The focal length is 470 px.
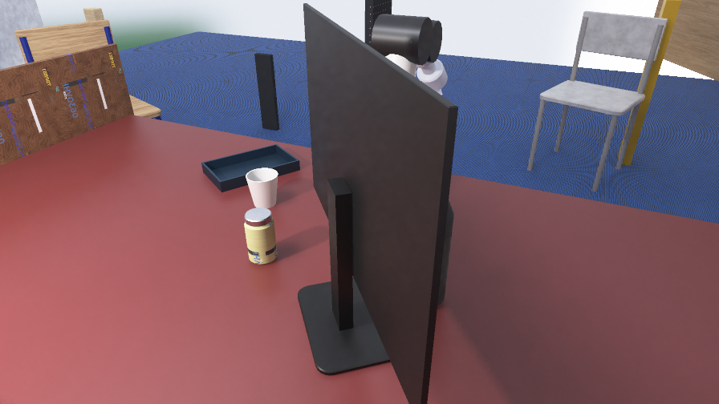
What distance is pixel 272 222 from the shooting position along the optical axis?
0.977 metres

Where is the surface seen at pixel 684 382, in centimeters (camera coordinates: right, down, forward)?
(50.9, 28.3, 74.0)

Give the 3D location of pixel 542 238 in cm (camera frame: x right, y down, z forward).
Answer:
(42.1, 8.4, 108.8)

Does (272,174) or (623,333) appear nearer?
(623,333)

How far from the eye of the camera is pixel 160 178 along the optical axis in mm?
1357

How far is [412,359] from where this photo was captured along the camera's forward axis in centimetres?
52.8

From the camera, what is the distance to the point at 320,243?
3.521 feet

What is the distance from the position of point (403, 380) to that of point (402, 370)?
1.3cm

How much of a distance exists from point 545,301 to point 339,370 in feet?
1.381

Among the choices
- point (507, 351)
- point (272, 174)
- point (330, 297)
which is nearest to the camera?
point (507, 351)

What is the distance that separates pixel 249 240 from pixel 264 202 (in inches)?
9.25

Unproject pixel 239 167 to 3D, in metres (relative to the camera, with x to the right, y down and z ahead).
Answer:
(-0.357, -0.101, 1.409)

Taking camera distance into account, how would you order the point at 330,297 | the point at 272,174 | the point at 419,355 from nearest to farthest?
the point at 419,355
the point at 330,297
the point at 272,174

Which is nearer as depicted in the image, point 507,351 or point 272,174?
point 507,351

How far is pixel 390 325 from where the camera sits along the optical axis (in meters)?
0.599

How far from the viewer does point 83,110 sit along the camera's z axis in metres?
1.644

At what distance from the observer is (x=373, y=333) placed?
32.21 inches

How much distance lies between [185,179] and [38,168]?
466 millimetres

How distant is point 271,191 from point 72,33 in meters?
1.840

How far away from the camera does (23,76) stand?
1442 mm

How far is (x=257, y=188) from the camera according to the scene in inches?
46.00

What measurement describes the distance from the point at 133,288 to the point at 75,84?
3.318ft

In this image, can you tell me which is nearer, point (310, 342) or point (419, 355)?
point (419, 355)
